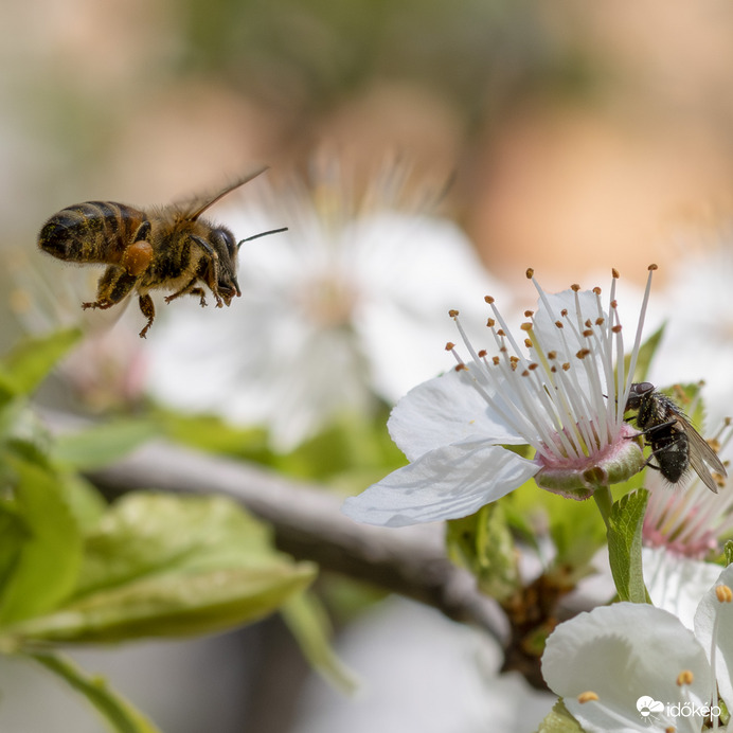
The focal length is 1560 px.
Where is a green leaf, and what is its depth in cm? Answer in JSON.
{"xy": [173, 573], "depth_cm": 9.5}
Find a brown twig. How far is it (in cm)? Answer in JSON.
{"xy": [311, 524], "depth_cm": 10.8}
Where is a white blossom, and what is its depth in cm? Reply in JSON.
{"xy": [515, 412], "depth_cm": 7.9}
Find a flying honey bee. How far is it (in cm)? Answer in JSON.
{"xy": [150, 249], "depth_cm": 9.2}
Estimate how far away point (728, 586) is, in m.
0.07
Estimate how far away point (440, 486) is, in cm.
7.4
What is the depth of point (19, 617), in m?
0.09
